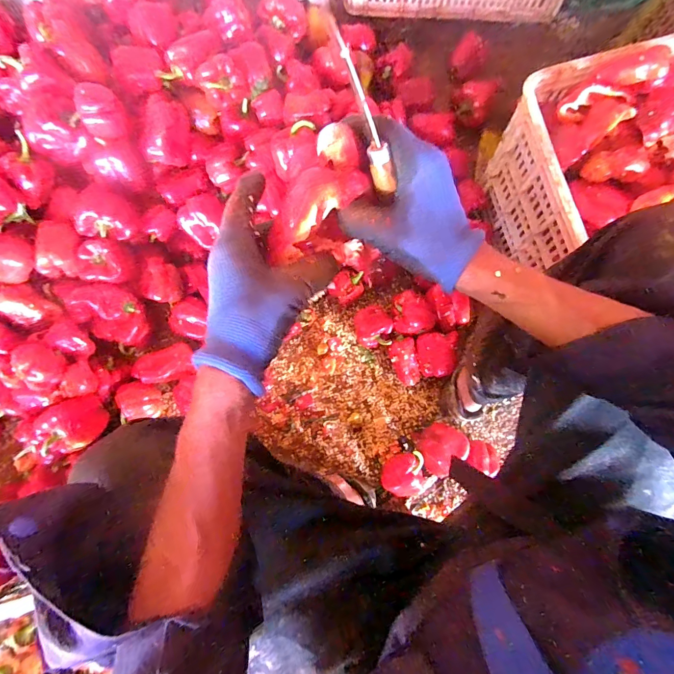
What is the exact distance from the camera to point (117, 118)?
0.659 metres

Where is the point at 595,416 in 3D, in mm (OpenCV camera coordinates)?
(245, 76, 346)

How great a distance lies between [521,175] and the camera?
0.671 metres

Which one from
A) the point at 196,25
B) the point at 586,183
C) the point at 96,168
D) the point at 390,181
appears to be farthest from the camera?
the point at 196,25

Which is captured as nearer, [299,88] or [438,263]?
[438,263]

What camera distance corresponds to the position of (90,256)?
0.700 meters

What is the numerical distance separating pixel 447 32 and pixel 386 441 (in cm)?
99.4

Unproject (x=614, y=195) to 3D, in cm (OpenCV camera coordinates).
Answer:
(40.1, -20.2, 53.3)

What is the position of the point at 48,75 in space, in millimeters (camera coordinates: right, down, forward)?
(-476, -432, 646)

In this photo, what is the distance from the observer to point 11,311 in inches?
26.35

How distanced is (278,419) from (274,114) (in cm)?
61.4

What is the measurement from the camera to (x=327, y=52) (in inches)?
30.35

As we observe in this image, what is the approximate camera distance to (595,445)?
35.5 centimetres

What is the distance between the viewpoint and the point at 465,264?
0.294 metres

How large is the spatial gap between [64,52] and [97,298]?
0.427 metres

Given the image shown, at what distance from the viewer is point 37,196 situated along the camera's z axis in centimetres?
68.6

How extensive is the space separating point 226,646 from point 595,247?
0.455 metres

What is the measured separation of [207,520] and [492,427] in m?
0.664

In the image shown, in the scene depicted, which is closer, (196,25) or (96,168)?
(96,168)

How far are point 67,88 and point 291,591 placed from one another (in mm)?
829

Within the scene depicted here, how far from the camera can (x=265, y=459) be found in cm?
39.2

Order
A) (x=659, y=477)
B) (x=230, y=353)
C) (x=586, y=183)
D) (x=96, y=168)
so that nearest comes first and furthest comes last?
(x=230, y=353), (x=659, y=477), (x=586, y=183), (x=96, y=168)

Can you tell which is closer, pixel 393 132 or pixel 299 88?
pixel 393 132
